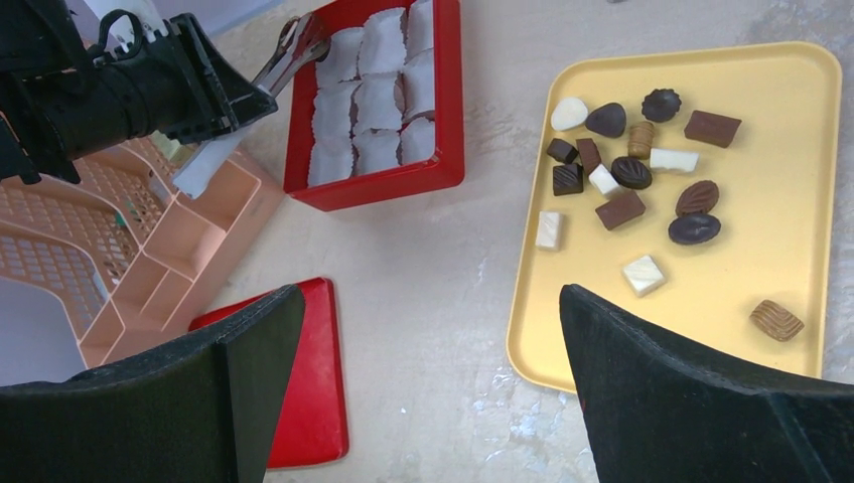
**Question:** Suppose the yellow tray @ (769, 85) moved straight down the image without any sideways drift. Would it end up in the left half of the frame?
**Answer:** no

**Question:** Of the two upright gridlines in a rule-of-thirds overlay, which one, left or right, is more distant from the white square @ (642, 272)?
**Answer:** left

